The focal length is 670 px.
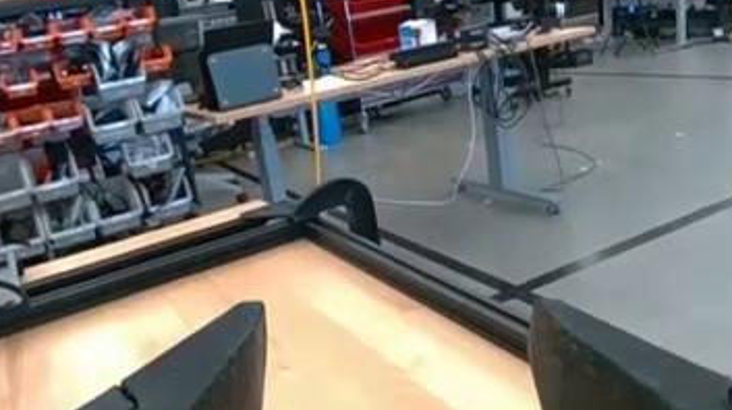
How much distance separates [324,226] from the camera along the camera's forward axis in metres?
0.681

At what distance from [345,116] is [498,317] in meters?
4.860

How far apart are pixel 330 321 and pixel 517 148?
3364 millimetres

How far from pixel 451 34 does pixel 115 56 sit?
1.407m

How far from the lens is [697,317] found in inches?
79.84

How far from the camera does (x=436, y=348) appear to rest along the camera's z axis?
0.457 meters

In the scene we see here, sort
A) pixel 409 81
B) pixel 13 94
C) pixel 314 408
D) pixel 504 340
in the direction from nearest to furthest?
pixel 314 408
pixel 504 340
pixel 13 94
pixel 409 81

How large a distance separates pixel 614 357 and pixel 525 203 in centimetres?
315.3

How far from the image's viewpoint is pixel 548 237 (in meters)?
2.763

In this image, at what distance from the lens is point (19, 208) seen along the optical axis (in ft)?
6.527

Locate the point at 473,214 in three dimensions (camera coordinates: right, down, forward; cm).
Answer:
(49.5, 4.5, 315.6)

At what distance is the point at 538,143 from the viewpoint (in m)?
3.905

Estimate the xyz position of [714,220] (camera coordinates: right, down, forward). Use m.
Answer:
(1.356, 0.062, 2.681)

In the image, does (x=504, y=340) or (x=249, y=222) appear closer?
(x=504, y=340)

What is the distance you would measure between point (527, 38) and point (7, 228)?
2080mm

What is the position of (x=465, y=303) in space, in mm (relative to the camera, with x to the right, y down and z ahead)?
(70, 71, 485)

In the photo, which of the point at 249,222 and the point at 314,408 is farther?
the point at 249,222

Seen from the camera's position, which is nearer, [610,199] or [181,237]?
[181,237]

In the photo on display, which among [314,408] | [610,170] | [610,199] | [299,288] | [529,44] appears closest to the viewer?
[314,408]

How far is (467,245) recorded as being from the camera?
2816 mm

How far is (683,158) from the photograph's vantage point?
344.2 cm

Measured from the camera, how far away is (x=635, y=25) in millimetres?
6226

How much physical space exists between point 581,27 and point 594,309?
134.9 centimetres
